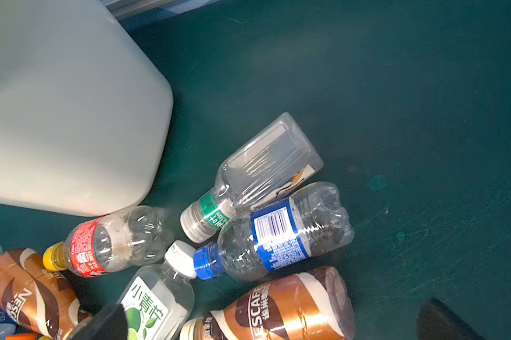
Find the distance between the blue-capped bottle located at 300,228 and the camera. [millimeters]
260
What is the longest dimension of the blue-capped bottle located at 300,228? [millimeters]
154
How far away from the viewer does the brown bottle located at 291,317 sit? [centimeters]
23.4
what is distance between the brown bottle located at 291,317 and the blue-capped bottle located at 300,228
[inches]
2.6
